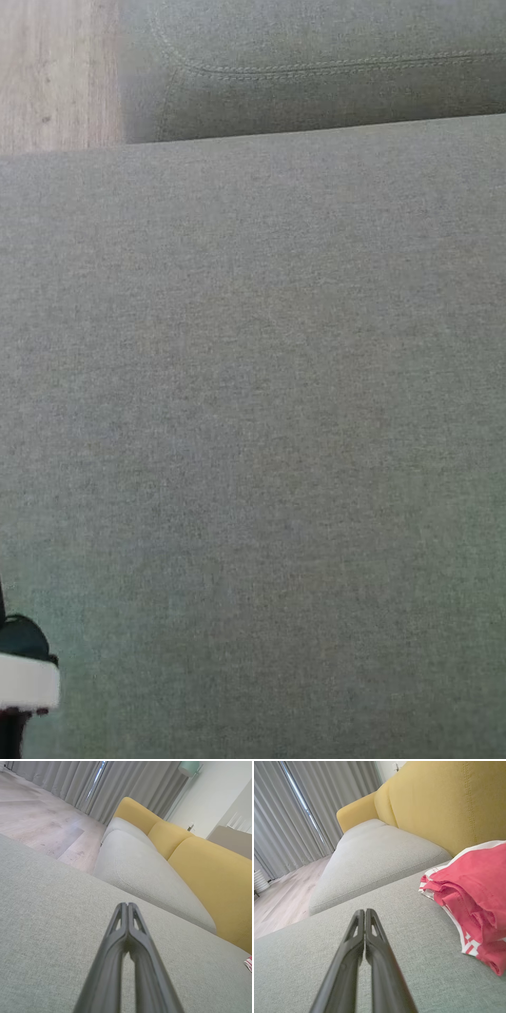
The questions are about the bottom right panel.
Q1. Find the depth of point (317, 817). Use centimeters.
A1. roughly 330.9cm

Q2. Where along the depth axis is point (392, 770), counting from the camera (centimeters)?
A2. roughly 220.8cm

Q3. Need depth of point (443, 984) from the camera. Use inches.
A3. roughly 6.7in

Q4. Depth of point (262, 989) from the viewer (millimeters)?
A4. roughly 237mm

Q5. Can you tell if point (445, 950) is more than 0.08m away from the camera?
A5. yes

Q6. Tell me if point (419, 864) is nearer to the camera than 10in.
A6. no

